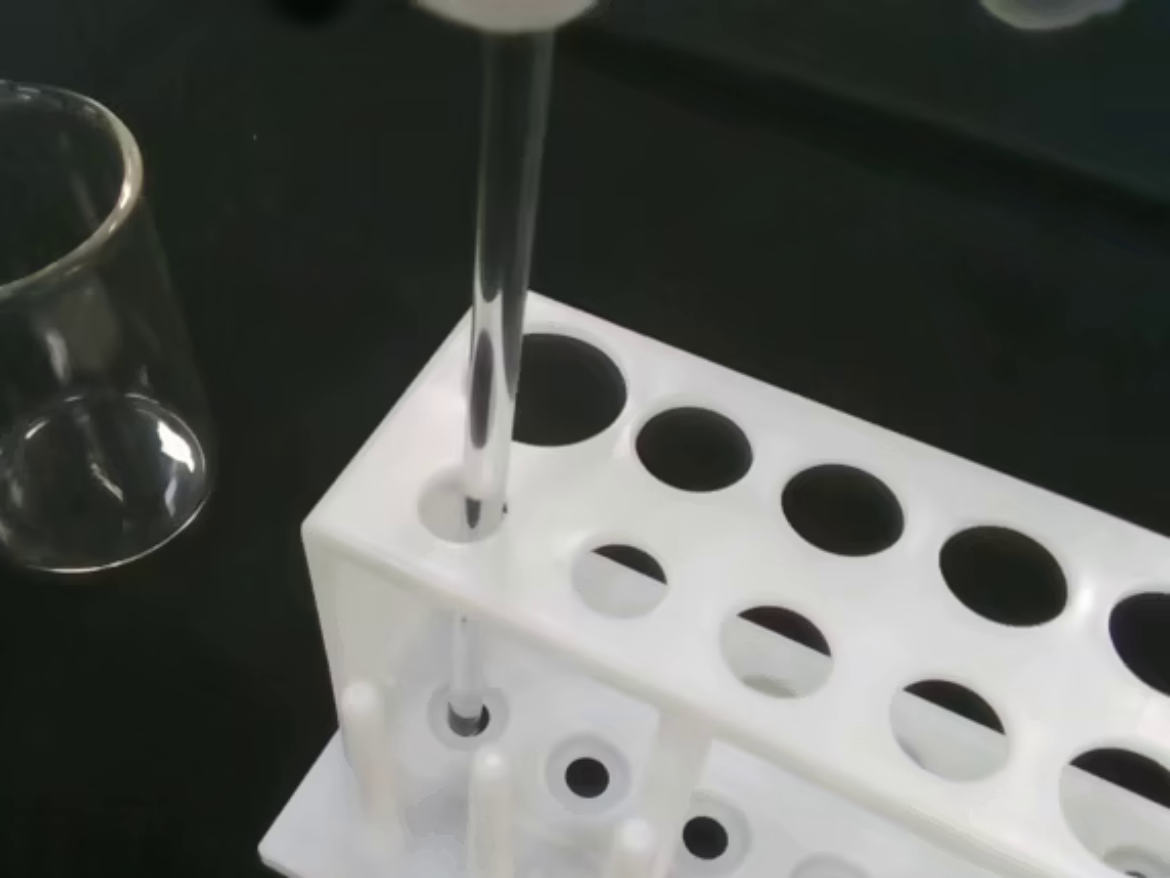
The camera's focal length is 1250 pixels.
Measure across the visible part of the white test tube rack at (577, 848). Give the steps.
Physical span ≈ 14.0 cm
Edges: (326, 639), (1109, 639)
Span in pixels = 1109 − 326 = 783 px
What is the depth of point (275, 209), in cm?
39.1
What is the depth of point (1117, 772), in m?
0.286
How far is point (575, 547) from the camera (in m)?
0.214
